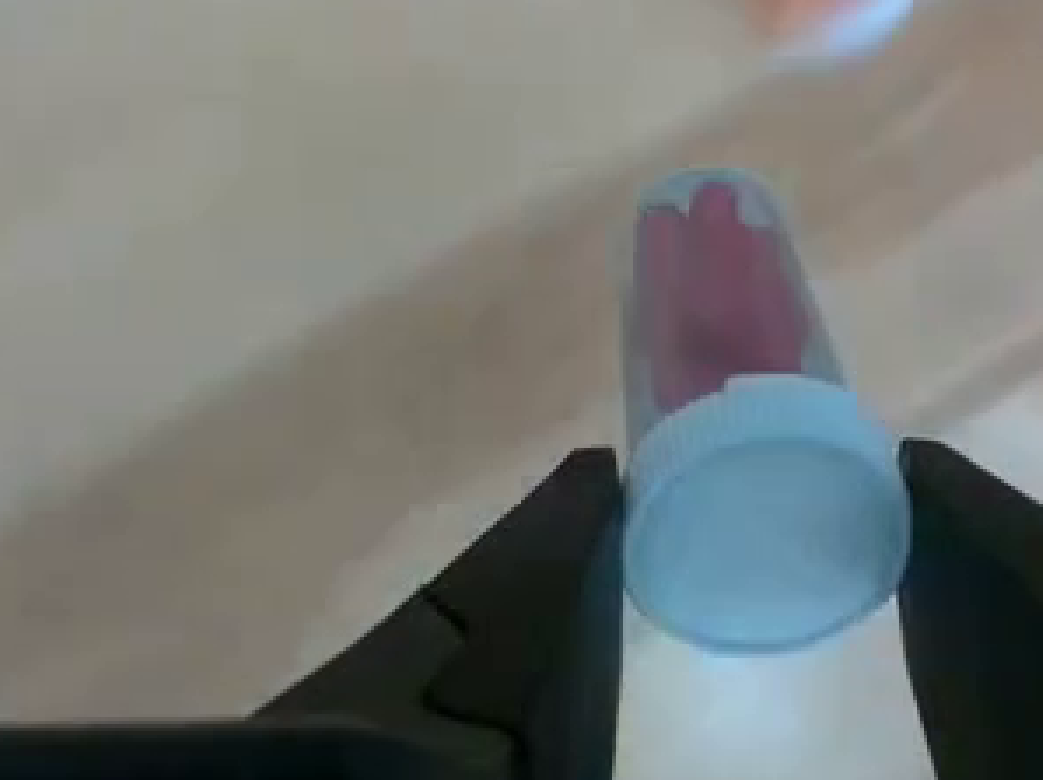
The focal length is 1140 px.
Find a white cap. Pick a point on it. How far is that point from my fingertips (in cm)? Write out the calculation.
Where the fingertips would meet: at (749, 503), depth ~ 11.0 cm
White cap: at (768, 526), depth ~ 9.8 cm
Ahead = object depth - fingertip depth = 9.8 - 11.0 = -1.2 cm
Right of the fingertips ~ 0.1 cm
Down from the fingertips ~ 0.0 cm
Distance = sqrt(ahead**2 + right**2 + down**2) = sqrt((-1.2)**2 + 0.1**2 + 0.0**2) = 1.2 cm
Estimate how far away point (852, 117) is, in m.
0.23
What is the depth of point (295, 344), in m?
0.21
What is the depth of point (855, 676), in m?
0.29
